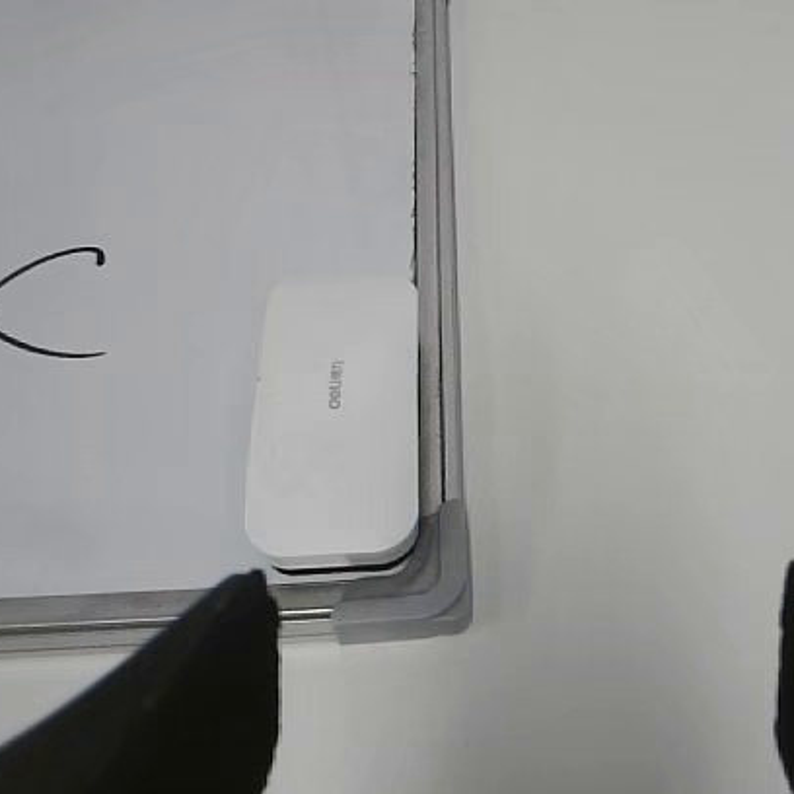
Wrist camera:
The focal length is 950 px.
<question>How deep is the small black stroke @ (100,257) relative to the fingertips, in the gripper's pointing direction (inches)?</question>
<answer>Approx. 13.2 in</answer>
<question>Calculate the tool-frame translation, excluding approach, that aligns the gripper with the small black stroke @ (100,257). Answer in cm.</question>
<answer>Left: 18.7 cm, down: 3.6 cm</answer>
